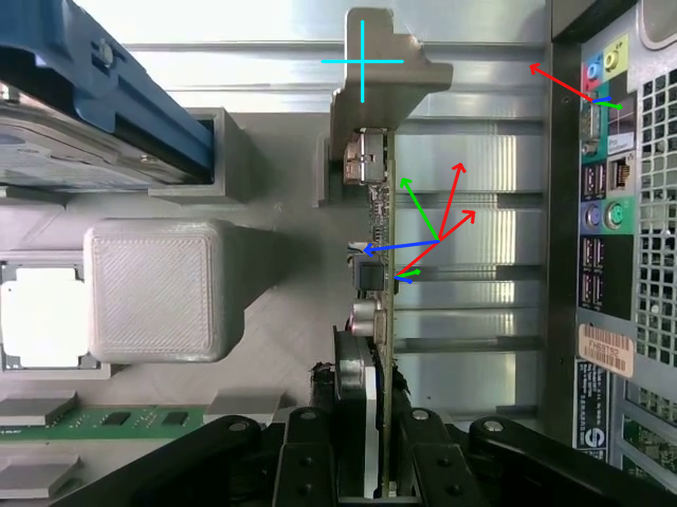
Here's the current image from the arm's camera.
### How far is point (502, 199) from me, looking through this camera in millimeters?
Somewhere near 225mm.

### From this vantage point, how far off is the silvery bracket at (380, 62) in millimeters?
That's 89mm.

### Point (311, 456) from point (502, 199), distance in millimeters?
Approximately 185mm.

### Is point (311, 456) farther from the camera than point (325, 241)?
No.

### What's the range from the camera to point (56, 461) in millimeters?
Depth: 219mm.

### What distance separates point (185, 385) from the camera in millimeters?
Roughly 221mm from the viewpoint.

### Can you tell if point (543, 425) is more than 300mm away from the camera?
No.

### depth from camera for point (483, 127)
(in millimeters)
Estimated at 223mm.

